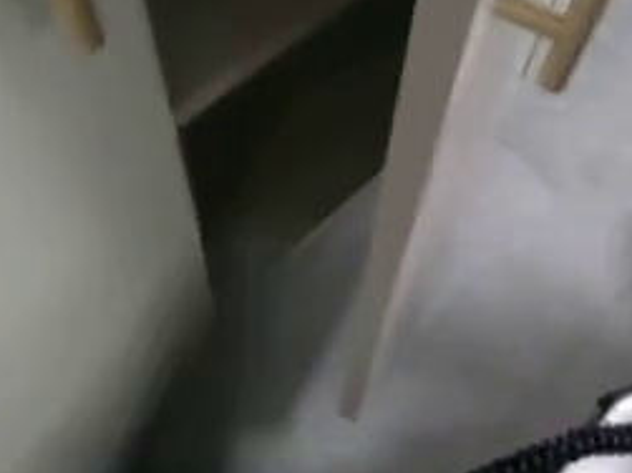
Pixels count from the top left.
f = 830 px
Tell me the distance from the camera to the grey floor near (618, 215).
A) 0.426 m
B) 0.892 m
B
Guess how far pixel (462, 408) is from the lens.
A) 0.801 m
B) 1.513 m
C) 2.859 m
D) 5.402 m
A
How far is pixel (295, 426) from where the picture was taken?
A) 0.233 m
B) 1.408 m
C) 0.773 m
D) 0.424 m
C
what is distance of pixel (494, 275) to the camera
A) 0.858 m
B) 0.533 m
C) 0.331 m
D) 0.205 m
A
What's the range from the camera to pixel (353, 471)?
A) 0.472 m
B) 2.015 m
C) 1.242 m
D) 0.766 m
D
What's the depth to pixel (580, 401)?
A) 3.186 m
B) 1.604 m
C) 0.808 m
C
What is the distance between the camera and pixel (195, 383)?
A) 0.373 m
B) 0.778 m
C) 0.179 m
B
